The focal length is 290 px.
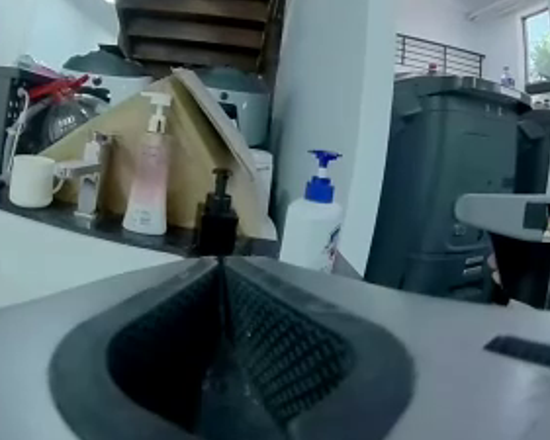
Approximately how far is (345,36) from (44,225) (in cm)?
104.5

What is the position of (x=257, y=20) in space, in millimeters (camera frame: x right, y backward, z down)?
(-85, -1828, -1442)

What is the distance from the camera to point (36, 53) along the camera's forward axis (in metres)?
2.154

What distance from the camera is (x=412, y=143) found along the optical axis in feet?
3.175

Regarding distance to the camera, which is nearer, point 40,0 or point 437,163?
point 437,163

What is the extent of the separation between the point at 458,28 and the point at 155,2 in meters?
5.465

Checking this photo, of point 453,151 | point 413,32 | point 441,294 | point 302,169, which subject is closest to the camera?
point 453,151

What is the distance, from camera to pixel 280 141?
2.032 m

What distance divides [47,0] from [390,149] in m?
3.648

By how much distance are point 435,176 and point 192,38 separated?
204.4 centimetres

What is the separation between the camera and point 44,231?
0.427m

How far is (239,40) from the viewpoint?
2.043m

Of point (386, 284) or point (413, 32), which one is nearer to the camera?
point (386, 284)

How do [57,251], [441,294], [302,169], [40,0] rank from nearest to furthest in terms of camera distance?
[57,251] < [441,294] < [302,169] < [40,0]

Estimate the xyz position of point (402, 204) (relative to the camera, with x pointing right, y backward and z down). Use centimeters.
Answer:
(43.2, -101.7, -3.7)

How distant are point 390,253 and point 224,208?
0.727 m

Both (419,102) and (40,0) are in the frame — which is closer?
(419,102)

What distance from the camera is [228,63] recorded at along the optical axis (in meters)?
2.295

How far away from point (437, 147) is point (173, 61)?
2.228 meters

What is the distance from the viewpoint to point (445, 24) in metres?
4.309

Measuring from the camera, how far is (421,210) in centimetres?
96.7

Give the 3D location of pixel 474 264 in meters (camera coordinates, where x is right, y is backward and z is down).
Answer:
(0.709, -1.038, 0.196)

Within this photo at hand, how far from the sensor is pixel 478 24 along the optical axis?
173.19 inches
